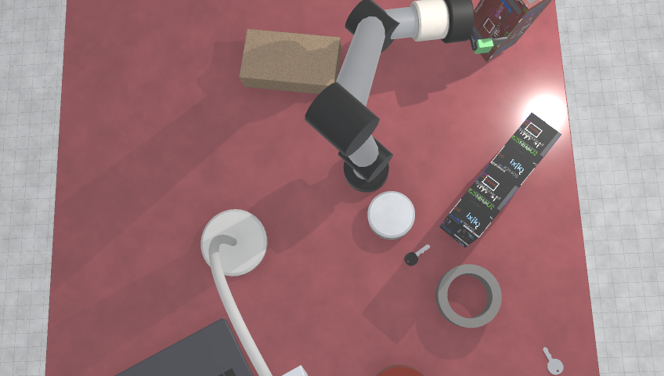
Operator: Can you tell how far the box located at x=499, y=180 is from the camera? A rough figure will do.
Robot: The camera is 0.98 m from the box located at x=499, y=180.
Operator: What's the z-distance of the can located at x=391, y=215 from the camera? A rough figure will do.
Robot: About 1.10 m.
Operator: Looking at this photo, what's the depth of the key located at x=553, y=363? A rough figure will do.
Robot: 1.06 m or so.
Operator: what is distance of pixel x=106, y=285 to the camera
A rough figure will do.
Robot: About 1.14 m.
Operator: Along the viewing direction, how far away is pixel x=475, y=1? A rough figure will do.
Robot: Approximately 1.21 m.
